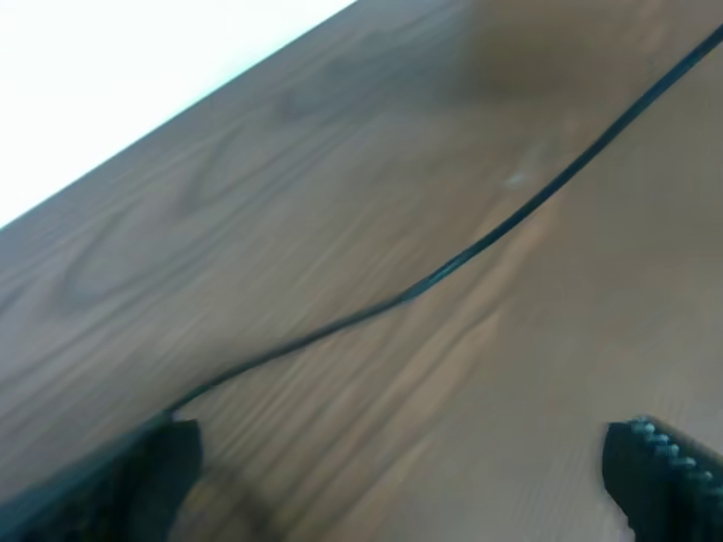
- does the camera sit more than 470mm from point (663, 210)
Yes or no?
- No
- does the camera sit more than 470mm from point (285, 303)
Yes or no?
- No
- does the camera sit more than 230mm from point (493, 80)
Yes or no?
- Yes
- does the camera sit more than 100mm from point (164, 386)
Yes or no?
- Yes
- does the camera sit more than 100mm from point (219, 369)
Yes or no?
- Yes
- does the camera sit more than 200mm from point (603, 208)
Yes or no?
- Yes
